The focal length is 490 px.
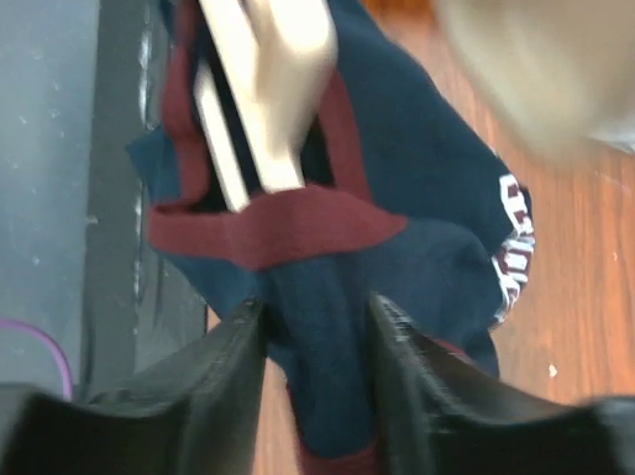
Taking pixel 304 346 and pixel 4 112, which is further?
pixel 4 112

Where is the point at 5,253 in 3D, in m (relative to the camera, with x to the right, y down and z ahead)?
(-0.282, 0.015, 0.436)

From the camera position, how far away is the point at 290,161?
123 mm

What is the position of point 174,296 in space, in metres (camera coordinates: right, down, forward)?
(-0.123, 0.051, 0.418)

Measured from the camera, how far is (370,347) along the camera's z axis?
0.430 ft

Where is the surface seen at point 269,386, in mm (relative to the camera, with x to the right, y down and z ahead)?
(-40, 126, 406)

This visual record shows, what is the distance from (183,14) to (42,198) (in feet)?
1.12

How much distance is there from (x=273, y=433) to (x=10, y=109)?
378 millimetres

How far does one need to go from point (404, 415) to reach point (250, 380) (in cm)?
4.4

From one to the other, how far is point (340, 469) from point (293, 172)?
7.9cm

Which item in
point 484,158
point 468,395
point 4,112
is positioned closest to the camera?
point 468,395

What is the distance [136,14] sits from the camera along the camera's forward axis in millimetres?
444

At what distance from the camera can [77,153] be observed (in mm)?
437

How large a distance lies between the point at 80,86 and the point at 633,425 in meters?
0.50

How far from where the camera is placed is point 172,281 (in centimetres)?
41.9

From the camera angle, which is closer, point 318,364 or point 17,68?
point 318,364

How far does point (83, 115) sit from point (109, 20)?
0.300ft

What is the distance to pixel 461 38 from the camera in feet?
1.36

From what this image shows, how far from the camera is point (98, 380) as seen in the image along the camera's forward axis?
41.7cm

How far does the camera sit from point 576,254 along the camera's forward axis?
38.8 centimetres

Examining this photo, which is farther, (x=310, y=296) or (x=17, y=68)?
(x=17, y=68)

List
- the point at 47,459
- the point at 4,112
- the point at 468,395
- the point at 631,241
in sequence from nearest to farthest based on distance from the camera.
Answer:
the point at 47,459
the point at 468,395
the point at 631,241
the point at 4,112

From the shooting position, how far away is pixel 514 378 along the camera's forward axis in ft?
1.26
